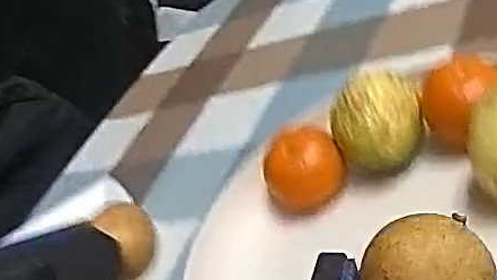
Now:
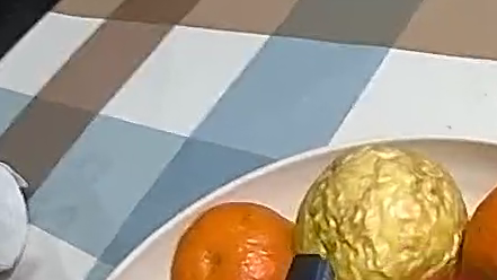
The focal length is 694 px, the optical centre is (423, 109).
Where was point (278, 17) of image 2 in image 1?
[282, 71]
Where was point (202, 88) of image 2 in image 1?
[244, 120]
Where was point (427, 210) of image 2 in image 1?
[398, 87]
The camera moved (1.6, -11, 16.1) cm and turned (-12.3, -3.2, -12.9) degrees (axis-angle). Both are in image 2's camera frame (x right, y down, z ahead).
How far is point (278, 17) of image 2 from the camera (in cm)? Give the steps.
In image 1: (282, 71)
Lens distortion: small
Without the rotation = (282, 71) rotated by (12.3, 3.2, 12.9) degrees = (346, -108)
Shift in y = -108 - 17 = -125 px
Pixels from centre = -108 - 109 = -217 px
Depth = (focal length * move down - pixels from centre * move ahead) / shift = (694 * (-11) - (-217) * 16.1) / (-125) = (-7634 - (-3493.7)) / (-125) = -4140.3 / (-125) = 33.1 cm
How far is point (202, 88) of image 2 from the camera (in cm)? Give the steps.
In image 1: (244, 120)
Lens distortion: too large to triangulate
Depth by eye: about 31.2 cm
